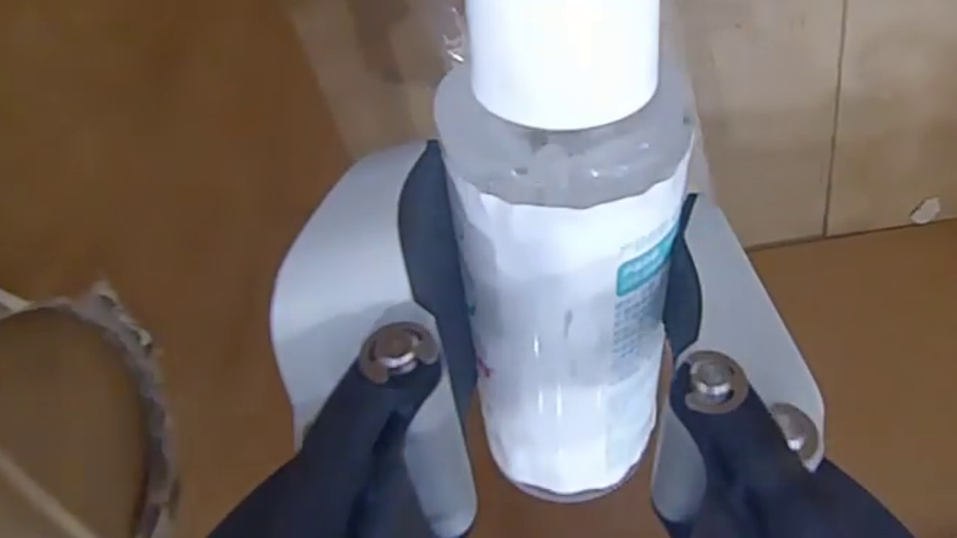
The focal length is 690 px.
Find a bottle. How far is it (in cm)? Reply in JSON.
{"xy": [562, 118], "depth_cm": 9.3}
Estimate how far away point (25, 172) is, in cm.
10.4
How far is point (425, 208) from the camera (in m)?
0.116
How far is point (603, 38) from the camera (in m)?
0.089
